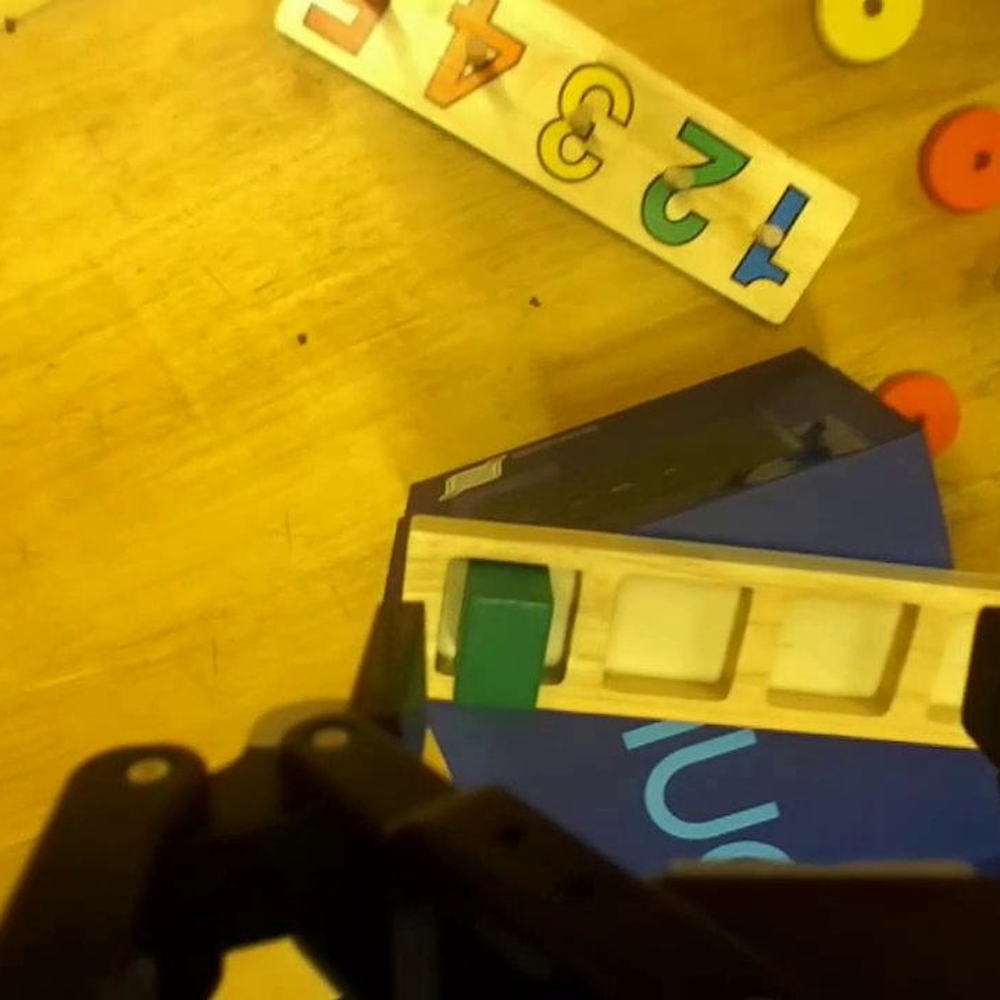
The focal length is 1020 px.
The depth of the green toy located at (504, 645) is twenty-eight centimetres.
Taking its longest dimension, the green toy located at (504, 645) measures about four centimetres.
